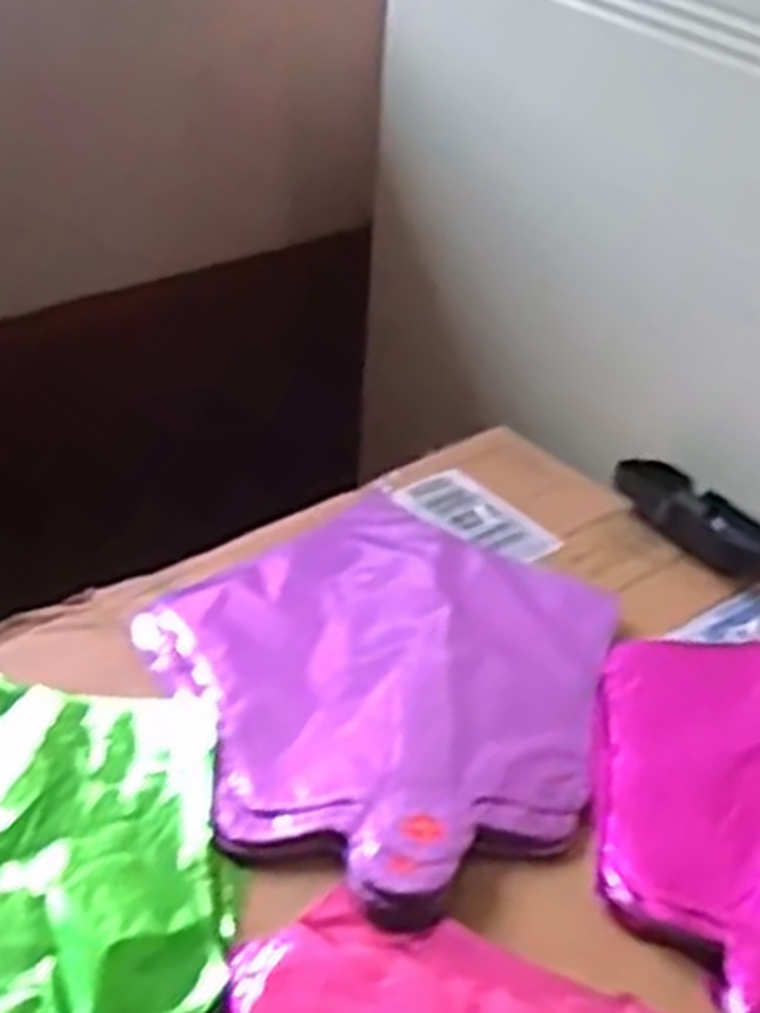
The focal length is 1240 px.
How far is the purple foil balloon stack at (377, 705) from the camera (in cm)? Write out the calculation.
Opposite edges: (212, 810), (615, 603)
Actual size: about 23.0 cm
Apparent size = sqrt((615 - 212)^2 + (810 - 603)^2) = 453 px
Depth = focal length * actual size / apparent size = 1240 * 23.0 / 453 = 63.0 cm
